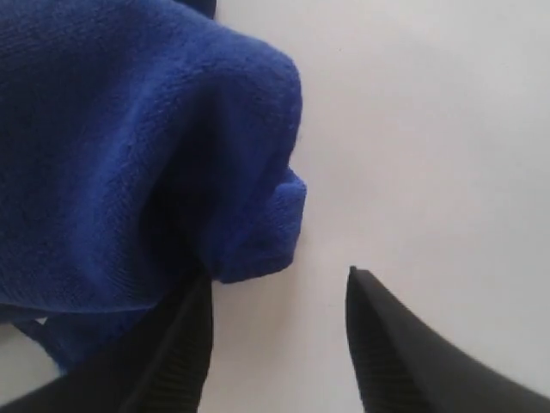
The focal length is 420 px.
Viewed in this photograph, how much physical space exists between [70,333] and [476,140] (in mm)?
209

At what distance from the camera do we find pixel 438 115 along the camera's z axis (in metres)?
0.22

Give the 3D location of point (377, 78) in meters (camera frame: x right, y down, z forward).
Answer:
(0.054, -0.056, 0.221)

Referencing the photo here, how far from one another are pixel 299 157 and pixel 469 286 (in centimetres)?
10.1

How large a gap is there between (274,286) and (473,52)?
0.576ft

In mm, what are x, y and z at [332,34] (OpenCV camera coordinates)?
(30, -79, 220)

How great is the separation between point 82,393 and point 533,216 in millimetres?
229

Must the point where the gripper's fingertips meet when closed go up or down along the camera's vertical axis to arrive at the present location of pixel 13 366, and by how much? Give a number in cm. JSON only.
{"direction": "down", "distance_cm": 3.1}

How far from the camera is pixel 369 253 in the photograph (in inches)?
7.64

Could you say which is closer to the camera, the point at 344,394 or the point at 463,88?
the point at 344,394

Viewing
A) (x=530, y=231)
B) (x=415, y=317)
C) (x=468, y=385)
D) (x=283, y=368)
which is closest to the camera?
(x=468, y=385)

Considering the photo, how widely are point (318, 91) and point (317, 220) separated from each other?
0.214 feet

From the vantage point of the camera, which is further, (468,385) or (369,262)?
(369,262)

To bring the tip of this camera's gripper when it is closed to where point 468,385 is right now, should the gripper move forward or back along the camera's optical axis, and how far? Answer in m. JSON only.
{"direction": "back", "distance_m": 0.053}

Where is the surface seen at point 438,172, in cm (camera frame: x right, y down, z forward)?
(8.4, -0.8, 21.5)

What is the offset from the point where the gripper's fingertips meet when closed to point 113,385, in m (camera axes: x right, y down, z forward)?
(-0.026, -0.001, -0.054)

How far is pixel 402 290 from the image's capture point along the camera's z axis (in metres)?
0.19

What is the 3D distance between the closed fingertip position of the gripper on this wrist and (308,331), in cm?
6.6

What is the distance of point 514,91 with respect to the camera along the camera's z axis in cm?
24.2

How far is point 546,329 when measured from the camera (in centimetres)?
20.7

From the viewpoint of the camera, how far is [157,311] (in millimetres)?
91

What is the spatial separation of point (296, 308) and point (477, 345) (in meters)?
0.09

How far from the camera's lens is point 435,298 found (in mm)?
196

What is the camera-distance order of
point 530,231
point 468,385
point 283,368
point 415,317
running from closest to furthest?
point 468,385 → point 415,317 → point 283,368 → point 530,231

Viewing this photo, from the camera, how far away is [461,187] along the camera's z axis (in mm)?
217

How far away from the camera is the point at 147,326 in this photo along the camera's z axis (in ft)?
0.28

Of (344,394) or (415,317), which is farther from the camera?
(344,394)
